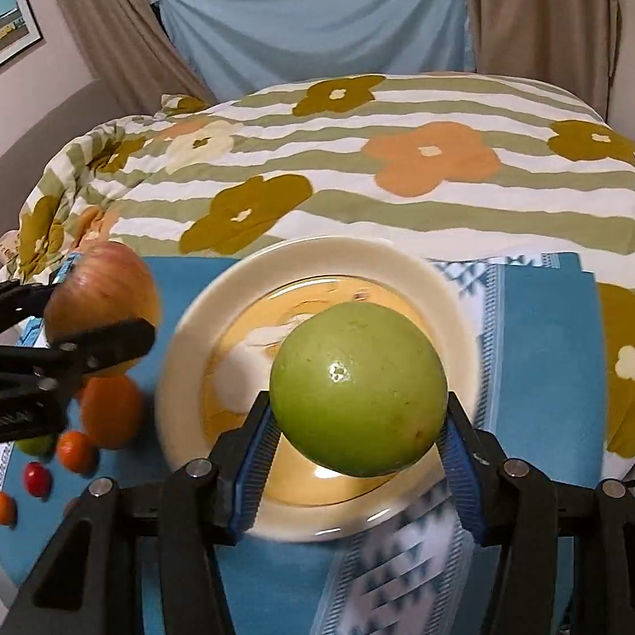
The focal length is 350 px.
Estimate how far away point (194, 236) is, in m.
0.68
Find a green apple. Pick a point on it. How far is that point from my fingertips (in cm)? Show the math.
Where the fingertips would meet: at (358, 409), depth ≈ 12.9 cm
Green apple: at (358, 392), depth ≈ 8.7 cm
Forward = object depth - fingertip depth = 8.7 - 12.9 = -4.2 cm
Right of the fingertips ≈ 0.0 cm
Down from the fingertips ≈ -1.6 cm
Distance = sqrt(forward^2 + right^2 + down^2) = sqrt((-4.2)^2 + 0.0^2 + (-1.6)^2) = 4.5 cm
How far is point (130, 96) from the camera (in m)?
1.25
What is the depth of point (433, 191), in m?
0.60
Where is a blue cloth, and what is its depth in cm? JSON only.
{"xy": [346, 21], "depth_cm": 101.6}
